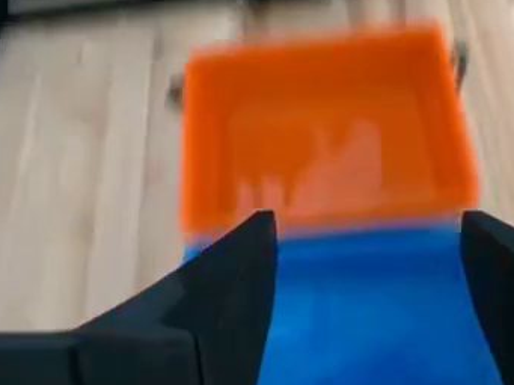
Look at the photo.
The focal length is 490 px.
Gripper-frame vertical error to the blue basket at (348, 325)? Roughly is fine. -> Move 14 centimeters down.
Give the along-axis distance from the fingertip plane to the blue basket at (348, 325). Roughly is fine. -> 13 centimeters from the fingertips.
